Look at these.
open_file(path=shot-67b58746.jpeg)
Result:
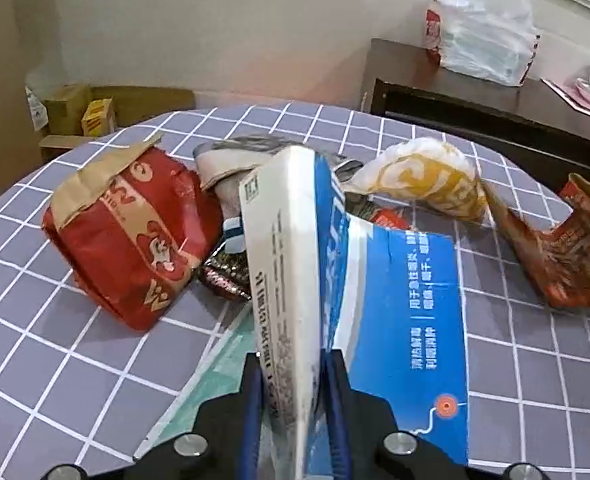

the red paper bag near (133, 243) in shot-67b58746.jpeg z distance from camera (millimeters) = 195
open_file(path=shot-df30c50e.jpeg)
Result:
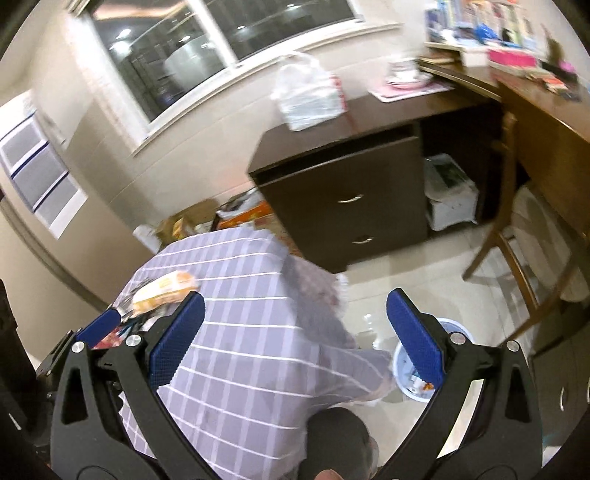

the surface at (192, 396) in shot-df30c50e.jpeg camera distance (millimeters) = 204
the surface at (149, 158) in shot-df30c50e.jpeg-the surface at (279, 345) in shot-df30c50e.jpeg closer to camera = surface at (279, 345) in shot-df30c50e.jpeg
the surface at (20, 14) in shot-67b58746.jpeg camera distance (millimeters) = 1033
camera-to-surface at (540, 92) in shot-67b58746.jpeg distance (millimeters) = 884
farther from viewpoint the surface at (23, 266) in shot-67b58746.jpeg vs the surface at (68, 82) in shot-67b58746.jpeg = surface at (68, 82) in shot-67b58746.jpeg
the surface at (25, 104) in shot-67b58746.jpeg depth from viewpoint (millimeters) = 848
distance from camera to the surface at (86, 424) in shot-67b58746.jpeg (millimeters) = 155
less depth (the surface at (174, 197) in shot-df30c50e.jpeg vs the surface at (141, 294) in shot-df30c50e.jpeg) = surface at (141, 294) in shot-df30c50e.jpeg
